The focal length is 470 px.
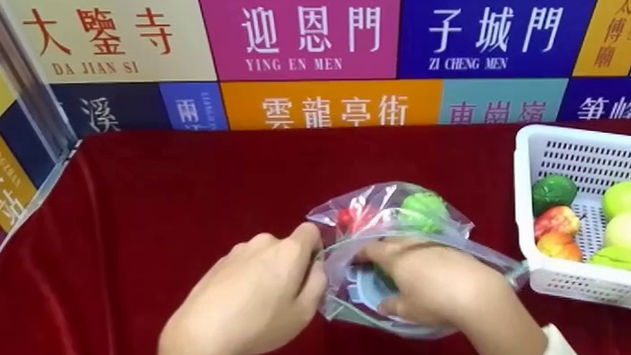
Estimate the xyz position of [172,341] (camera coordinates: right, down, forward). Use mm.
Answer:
(-90, 105, 307)

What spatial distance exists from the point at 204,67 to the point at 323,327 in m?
0.480

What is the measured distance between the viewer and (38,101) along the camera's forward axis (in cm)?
83.4

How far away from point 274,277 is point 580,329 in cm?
41.2

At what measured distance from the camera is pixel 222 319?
302 millimetres

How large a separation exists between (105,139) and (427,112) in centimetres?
56.3

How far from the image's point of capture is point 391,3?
0.718m

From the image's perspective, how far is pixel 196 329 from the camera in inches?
11.91

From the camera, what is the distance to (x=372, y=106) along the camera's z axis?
839 mm

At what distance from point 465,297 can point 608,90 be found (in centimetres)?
65.4

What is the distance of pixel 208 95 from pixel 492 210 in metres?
0.514

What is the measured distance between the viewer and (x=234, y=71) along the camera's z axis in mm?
813

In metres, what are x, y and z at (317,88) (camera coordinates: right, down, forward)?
(0.006, -0.153, 0.827)

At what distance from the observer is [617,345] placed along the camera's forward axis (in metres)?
0.499

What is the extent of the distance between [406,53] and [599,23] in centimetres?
31.2

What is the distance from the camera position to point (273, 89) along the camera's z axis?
833 mm

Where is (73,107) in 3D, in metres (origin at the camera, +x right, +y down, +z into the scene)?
(-0.408, -0.118, 0.869)

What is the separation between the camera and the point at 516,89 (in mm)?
804
